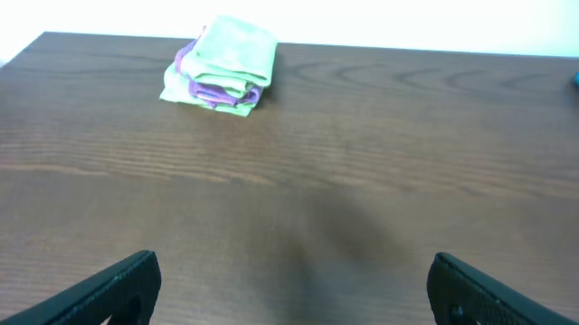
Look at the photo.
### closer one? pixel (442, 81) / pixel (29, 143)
Pixel (29, 143).

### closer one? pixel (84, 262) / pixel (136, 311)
Pixel (136, 311).

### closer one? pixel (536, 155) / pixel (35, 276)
Pixel (35, 276).

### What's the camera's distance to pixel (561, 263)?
~33.0 cm.

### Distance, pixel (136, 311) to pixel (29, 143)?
~46.7 cm.

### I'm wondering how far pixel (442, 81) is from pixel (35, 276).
~64.9 cm.

